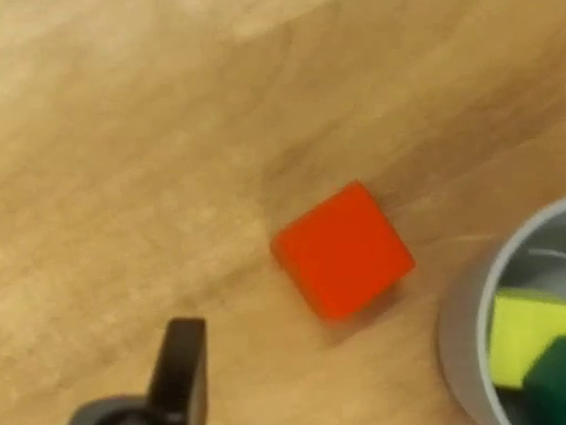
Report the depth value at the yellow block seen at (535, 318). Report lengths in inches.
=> 9.9 inches
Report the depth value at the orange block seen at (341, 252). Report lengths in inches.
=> 9.9 inches
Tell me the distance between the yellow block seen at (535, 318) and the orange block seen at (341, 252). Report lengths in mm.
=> 64 millimetres
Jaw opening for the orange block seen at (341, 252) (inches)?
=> 1.4 inches
